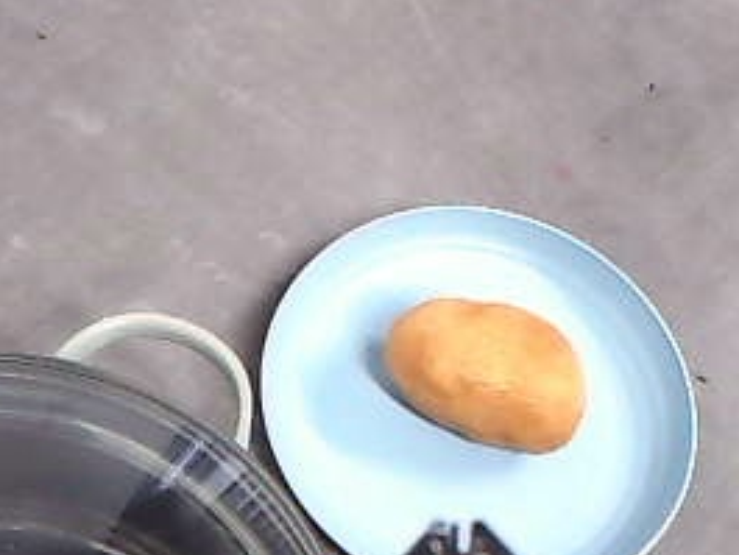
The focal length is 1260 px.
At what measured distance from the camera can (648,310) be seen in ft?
1.967

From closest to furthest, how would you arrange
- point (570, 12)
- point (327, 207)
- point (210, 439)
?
1. point (210, 439)
2. point (327, 207)
3. point (570, 12)

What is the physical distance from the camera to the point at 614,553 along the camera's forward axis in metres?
0.543

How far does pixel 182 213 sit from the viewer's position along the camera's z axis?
0.617 metres

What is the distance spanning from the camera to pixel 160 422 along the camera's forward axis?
1.351ft

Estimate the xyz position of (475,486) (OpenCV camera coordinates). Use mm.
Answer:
(47, 93, 557)

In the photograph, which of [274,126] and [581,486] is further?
[274,126]

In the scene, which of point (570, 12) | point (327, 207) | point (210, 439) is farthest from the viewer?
point (570, 12)

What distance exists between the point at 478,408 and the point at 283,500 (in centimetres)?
14.3

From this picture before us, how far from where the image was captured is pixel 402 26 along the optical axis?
702 millimetres

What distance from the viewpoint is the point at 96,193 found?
61.6 cm

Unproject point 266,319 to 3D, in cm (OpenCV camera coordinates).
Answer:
(-4.8, 2.0, 59.3)

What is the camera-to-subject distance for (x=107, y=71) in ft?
2.150

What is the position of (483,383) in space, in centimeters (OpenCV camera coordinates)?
(4.8, 4.4, 52.6)

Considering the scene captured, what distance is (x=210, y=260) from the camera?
60.6cm

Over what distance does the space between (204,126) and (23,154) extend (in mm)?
88

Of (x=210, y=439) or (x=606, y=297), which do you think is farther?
(x=606, y=297)

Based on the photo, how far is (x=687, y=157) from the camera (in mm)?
680

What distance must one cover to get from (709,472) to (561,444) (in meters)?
0.087

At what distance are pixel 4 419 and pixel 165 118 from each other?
0.267 meters

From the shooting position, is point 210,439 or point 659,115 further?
point 659,115

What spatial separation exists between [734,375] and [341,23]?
28.2 cm

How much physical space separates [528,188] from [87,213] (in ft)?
0.723
